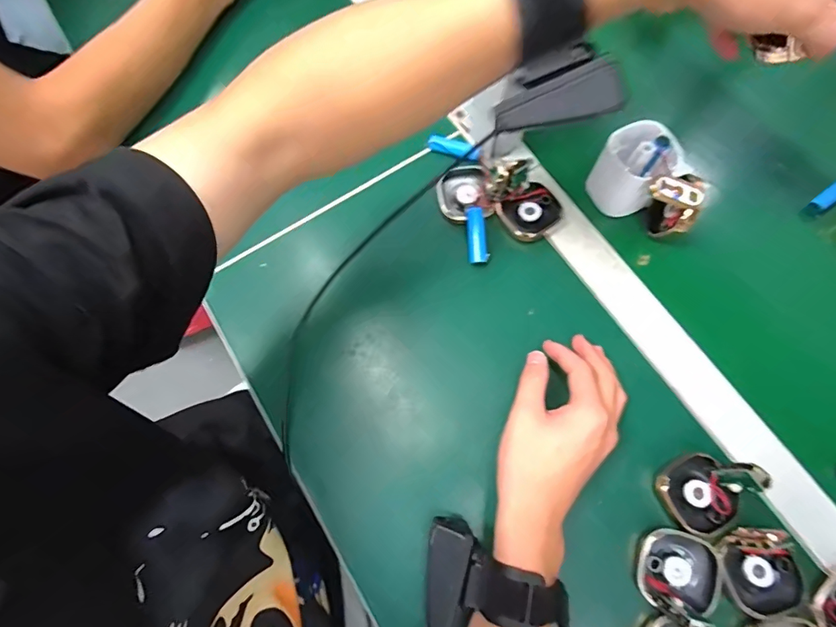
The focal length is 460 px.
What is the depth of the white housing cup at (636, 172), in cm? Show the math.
Edge pixels: (667, 127), (597, 208)
True size ≈ 9.5 cm
Size in pixels = √((667 - 597)² + (208 - 127)²) = 107 px
Depth = focal length · true size / size in pixels = 460 · 9.5 / 107 = 40.8 cm
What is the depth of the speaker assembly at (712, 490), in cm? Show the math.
Edge pixels: (682, 528), (753, 463)
True size ≈ 7.0 cm
Size in pixels = √((753 - 682)² + (528 - 463)²) = 96 px
Depth = focal length · true size / size in pixels = 460 · 7.0 / 96 = 33.5 cm
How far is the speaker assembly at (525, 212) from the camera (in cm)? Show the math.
Edge pixels: (507, 231), (553, 194)
True size ≈ 5.4 cm
Size in pixels = √((553 - 507)² + (231 - 194)²) = 59 px
Depth = focal length · true size / size in pixels = 460 · 5.4 / 59 = 42.1 cm
